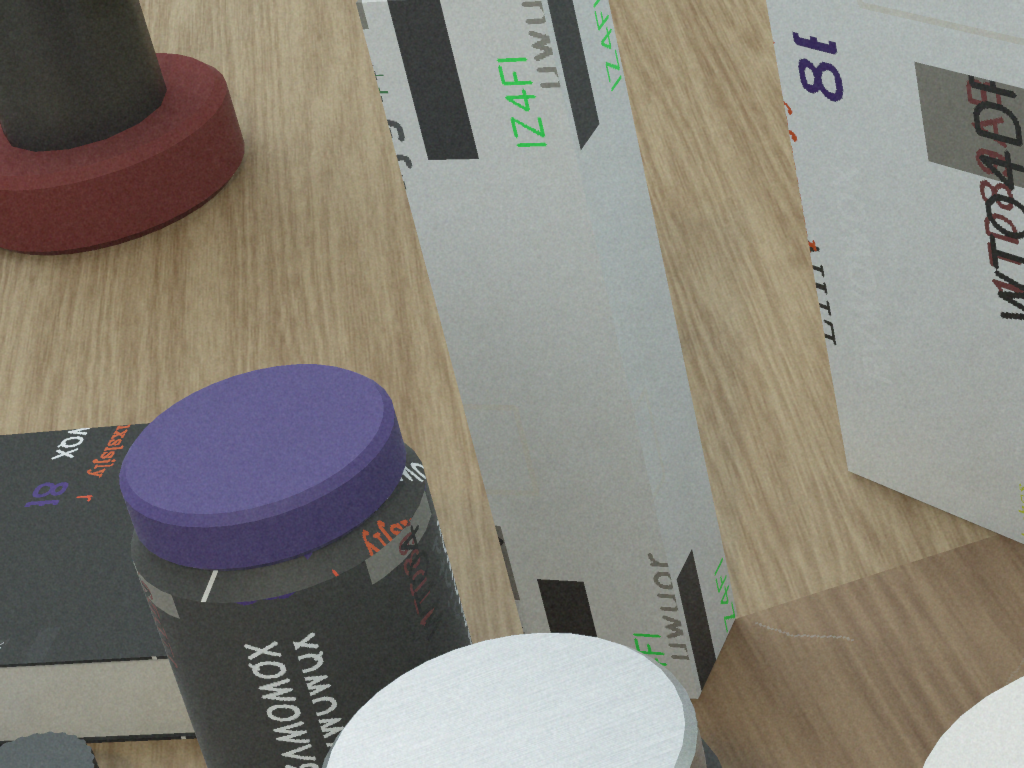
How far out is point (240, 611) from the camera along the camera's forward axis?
20.87 inches

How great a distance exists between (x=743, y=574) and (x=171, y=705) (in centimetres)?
16.1

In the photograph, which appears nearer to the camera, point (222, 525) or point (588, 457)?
point (222, 525)

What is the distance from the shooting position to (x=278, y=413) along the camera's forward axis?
1.814 feet

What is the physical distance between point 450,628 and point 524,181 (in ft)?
0.342

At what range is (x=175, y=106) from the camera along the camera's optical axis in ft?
3.176

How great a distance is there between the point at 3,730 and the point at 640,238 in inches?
9.29

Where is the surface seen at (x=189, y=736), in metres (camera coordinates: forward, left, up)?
(0.677, 0.088, -0.096)

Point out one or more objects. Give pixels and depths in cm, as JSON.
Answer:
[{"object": "jar", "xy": [287, 558], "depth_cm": 52.7}]

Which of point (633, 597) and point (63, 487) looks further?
point (63, 487)

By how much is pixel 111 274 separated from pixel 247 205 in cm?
6.2

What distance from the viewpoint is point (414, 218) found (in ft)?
1.935

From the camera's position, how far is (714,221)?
2.844 feet

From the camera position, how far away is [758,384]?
30.31 inches

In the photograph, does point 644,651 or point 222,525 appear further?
point 644,651

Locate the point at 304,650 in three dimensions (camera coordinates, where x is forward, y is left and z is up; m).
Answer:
(0.535, 0.045, -0.058)

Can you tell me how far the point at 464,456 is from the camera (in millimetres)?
771

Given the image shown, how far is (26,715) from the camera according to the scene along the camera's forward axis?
2.254ft
